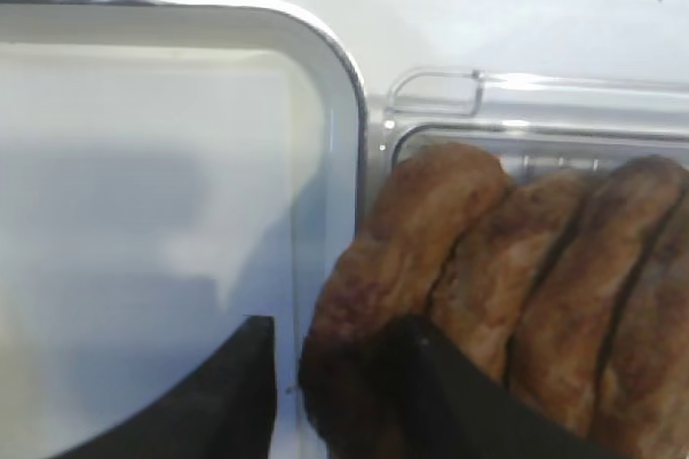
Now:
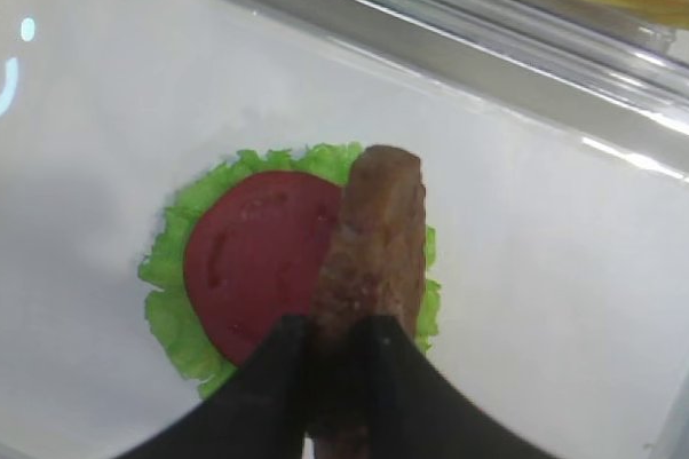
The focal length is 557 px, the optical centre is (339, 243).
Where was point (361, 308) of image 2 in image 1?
moved
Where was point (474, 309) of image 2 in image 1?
[36, 309]
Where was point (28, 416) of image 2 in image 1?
out of view
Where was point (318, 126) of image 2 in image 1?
out of view
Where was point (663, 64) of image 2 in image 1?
out of view
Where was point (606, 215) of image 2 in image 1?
[128, 136]
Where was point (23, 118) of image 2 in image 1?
out of view
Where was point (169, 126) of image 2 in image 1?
out of view
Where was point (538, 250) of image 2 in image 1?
[71, 210]
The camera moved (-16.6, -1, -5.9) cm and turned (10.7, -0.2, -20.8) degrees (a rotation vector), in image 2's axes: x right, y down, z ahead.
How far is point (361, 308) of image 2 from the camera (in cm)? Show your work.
Same point in image 1: it moved, so can't triangulate
Estimated depth ≈ 11.6 cm
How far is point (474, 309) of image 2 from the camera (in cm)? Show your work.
Same point in image 1: (36, 309)
Lens distortion: small
With the camera's turn undone = (36, 309) rotated by (-10.7, 0.2, 20.8) degrees = (10, 299)
Shift in x = 10 − 474 = -464 px
Pixels from centre = 10 − 339 = -329 px
Depth = (focal length × move right − pixels from centre × move ahead) / shift = (557 × (-16.6) − (-329) × (-5.9)) / (-464) = (-9246.2 − 1941.1) / (-464) = -11187.3 / (-464) = 24.1 cm
